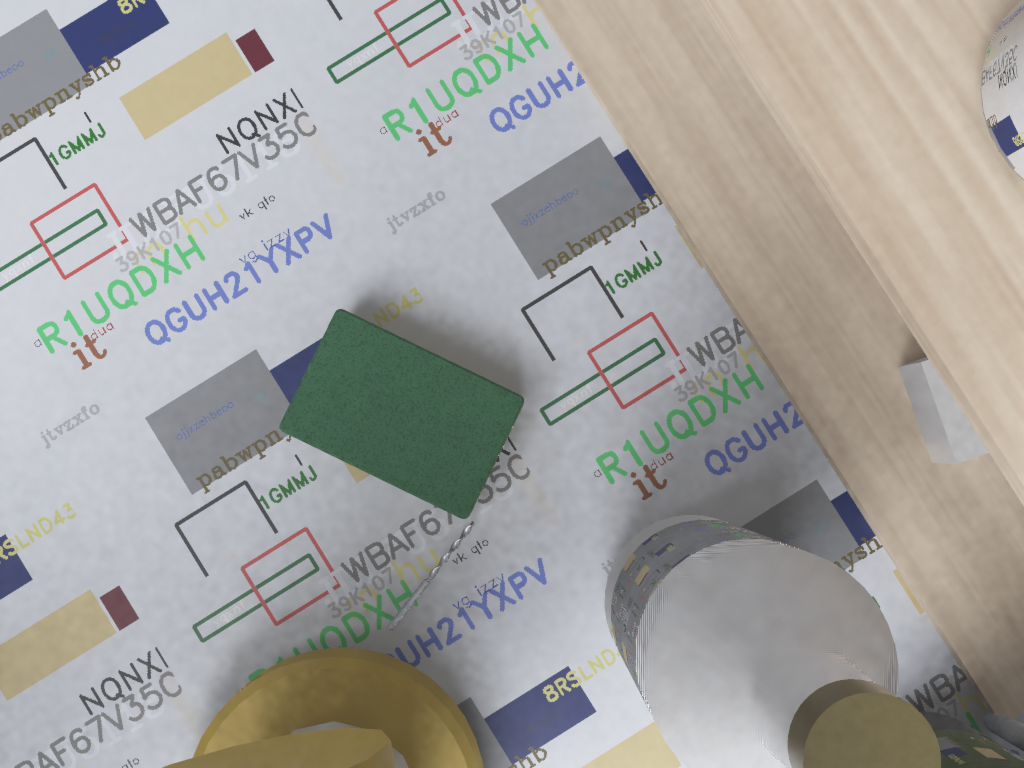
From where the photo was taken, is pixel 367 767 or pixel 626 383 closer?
pixel 367 767

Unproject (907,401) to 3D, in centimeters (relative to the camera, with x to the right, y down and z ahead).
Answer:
(17.0, 0.8, 59.3)

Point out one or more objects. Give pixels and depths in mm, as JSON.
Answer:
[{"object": "sponge", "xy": [402, 413], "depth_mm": 571}]

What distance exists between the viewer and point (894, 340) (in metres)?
0.594

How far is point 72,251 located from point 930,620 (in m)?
0.408

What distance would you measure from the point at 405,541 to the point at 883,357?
0.726 ft

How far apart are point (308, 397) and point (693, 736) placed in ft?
0.794

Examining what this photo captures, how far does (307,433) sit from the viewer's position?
57.1 cm

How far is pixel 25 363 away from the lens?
0.605 metres

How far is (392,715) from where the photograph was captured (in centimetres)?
56.3

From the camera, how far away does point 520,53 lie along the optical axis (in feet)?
2.003

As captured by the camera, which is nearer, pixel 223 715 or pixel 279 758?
pixel 279 758

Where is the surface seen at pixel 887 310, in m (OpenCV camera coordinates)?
(0.162, -0.032, 0.595)

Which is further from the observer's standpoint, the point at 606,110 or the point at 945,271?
the point at 606,110

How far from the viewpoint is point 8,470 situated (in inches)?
23.73

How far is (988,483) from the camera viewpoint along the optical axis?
592 mm

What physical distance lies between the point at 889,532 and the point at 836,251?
0.123m

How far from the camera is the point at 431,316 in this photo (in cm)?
60.6
